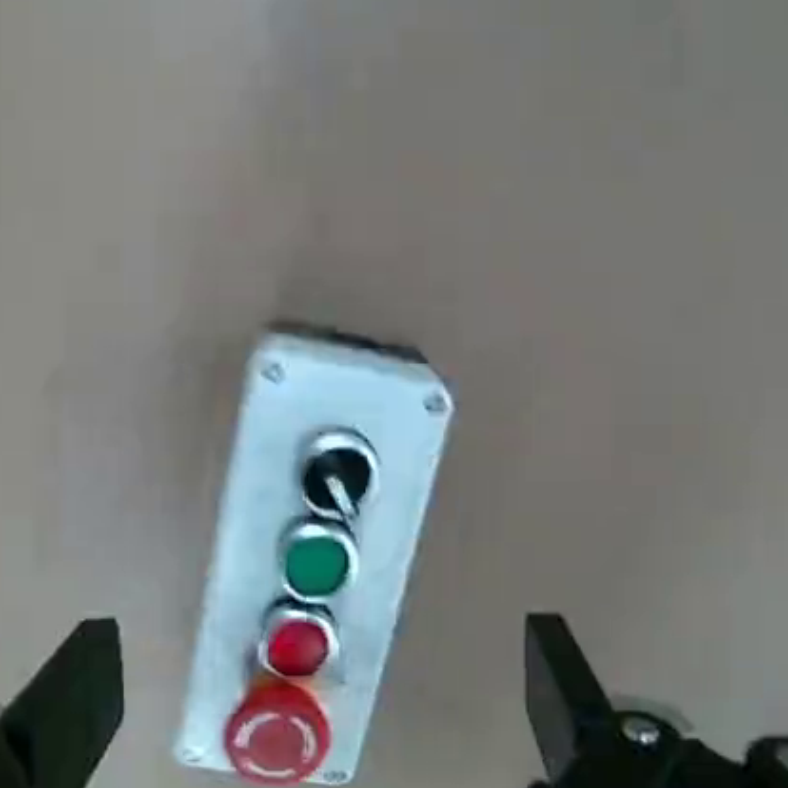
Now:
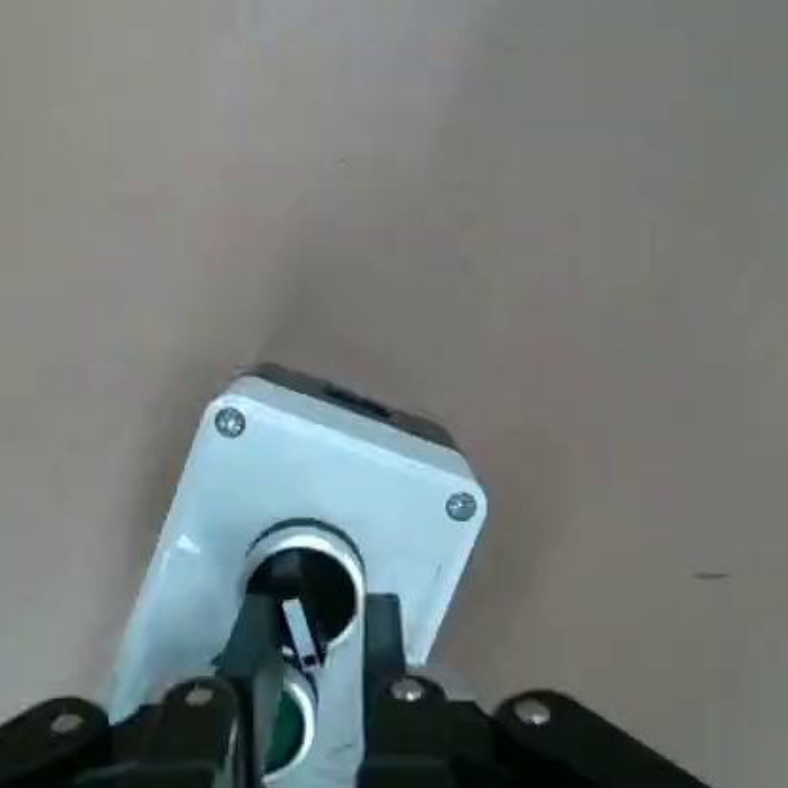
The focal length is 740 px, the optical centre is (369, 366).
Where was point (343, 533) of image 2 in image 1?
[358, 433]
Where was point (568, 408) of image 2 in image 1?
[509, 321]
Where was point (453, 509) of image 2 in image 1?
[431, 406]
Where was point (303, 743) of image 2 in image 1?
[350, 573]
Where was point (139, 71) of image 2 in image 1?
[152, 115]
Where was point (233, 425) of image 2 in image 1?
[275, 373]
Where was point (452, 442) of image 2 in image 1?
[426, 359]
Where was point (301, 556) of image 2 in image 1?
[335, 453]
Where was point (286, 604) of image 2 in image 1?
[329, 481]
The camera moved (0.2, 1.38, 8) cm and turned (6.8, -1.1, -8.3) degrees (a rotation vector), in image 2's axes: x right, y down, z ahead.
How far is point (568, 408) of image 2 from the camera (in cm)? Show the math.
In image 1: (509, 321)
Lens distortion: small
Corrected for the turn = (509, 321) rotated by (-6.8, 1.1, 8.3) degrees = (523, 430)
Disparity in x = 523 - 568 = -45 px
Pixels from centre = 523 - 369 = 154 px
Depth = (focal length * move right - pixels from centre * move ahead) / disparity = (740 * 0.2 - 154 * 8) / (-45) = (148 - 1232) / (-45) = -1084 / (-45) = 24.1 cm
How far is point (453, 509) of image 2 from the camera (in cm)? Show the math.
In image 1: (431, 406)
Lens distortion: small
Corrected for the turn = (431, 406) rotated by (-6.8, 1.1, 8.3) degrees = (433, 505)
Disparity in x = 433 - 453 = -20 px
Pixels from centre = 433 - 369 = 64 px
Depth = (focal length * move right - pixels from centre * move ahead) / disparity = (740 * 0.2 - 64 * 8) / (-20) = (148 - 512) / (-20) = -364 / (-20) = 18.2 cm
